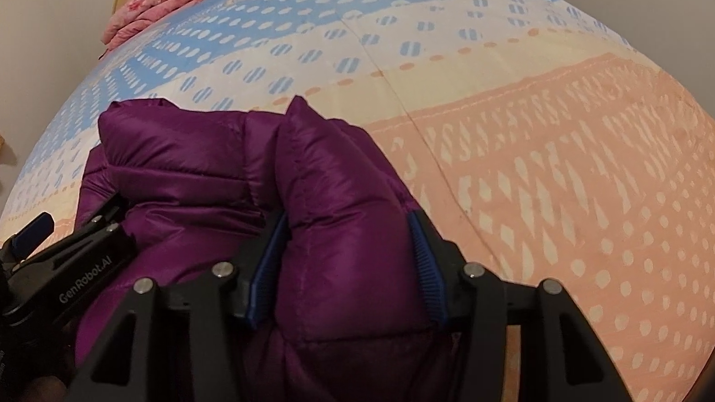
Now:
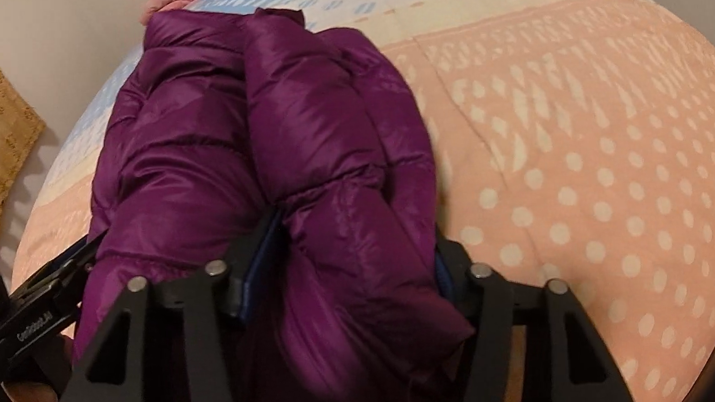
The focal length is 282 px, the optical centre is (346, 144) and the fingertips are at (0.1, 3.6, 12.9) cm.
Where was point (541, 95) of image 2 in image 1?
[546, 197]
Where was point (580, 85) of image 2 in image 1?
[582, 182]
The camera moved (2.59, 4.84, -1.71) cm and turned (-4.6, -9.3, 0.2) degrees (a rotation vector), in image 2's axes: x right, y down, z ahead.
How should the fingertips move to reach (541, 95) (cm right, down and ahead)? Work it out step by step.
Same point in image 1: (546, 197)
Lens distortion: too large to triangulate
Estimated depth ≈ 13.2 cm
Right of the camera ≈ 11.2 cm
Down from the camera ≈ -2.8 cm
From the fingertips = (right, down, depth) − fingertips = (11.2, -2.8, 13.2) − (0.1, 3.6, 12.9) = (11.1, -6.4, 0.3) cm
Would the fingertips close on that exact spot? no
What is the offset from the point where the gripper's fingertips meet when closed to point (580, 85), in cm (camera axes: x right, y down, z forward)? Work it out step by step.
Same point in image 1: (582, 182)
Lens distortion: too large to triangulate
Estimated depth ≈ 12.2 cm
Right of the camera ≈ 13.9 cm
Down from the camera ≈ -3.6 cm
From the fingertips = (right, down, depth) − fingertips = (13.9, -3.6, 12.2) − (0.1, 3.6, 12.9) = (13.8, -7.2, -0.7) cm
Would the fingertips close on that exact spot? no
